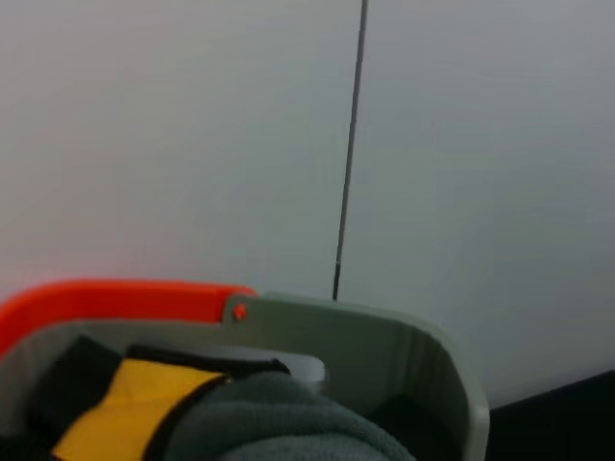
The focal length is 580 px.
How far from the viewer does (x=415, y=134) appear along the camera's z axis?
0.418m

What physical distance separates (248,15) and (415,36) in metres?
0.108

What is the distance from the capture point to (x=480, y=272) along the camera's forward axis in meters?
0.506

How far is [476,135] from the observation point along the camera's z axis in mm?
437

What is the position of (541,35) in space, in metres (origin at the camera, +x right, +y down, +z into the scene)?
(0.166, -0.137, 0.408)

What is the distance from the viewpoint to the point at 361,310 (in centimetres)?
36.7

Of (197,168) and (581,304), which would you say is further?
(581,304)

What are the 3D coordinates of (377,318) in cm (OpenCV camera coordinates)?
(4.7, 5.3, 36.3)

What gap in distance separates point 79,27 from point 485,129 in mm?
284

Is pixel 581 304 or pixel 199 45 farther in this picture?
pixel 581 304

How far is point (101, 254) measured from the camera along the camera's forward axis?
0.383 meters

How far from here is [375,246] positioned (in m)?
0.453

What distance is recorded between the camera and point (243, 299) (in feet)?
1.237

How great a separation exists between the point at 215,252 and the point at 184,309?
0.157 ft

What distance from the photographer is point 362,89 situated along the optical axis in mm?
387

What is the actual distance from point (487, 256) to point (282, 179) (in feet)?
0.676

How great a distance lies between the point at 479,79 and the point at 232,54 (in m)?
0.175

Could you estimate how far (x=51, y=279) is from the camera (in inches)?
14.99

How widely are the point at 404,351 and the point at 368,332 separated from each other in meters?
0.025

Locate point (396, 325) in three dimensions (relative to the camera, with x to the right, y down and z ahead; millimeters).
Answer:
(59, 57, 361)
